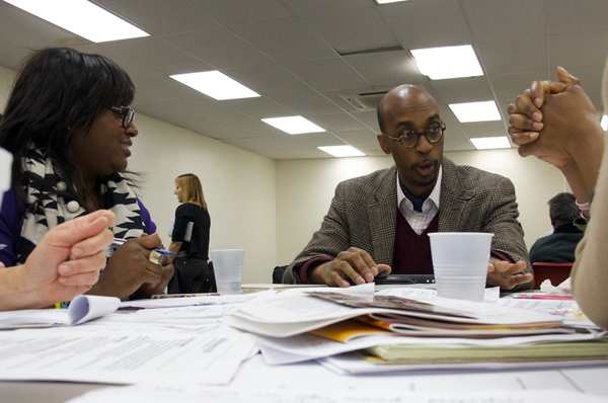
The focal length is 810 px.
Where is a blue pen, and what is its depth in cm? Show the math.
Pixel: (123, 241)
Opposite edges: (110, 244), (174, 253)
Size in pixels = sqrt((174 - 110)**2 + (253 - 244)**2) = 65 px
Physical size ~ 12.9 cm
Depth = focal length * physical size / size in pixels = 810 * 12.9 / 65 = 160.8 cm
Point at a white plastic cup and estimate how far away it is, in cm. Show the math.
Pixel: (460, 263)
Opposite edges: (458, 232), (462, 299)
Size in pixels = sqrt((462 - 458)**2 + (299 - 232)**2) = 67 px
Physical size ~ 10.9 cm
Depth = focal length * physical size / size in pixels = 810 * 10.9 / 67 = 131.8 cm
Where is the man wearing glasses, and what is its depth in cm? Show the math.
Pixel: (412, 207)
Opposite edges: (289, 265), (508, 180)
Size in pixels = sqrt((508 - 289)**2 + (265 - 180)**2) = 235 px
Physical size ~ 58.2 cm
Depth = focal length * physical size / size in pixels = 810 * 58.2 / 235 = 200.6 cm
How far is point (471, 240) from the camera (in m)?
1.290
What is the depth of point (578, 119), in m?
1.460
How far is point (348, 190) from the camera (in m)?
2.092
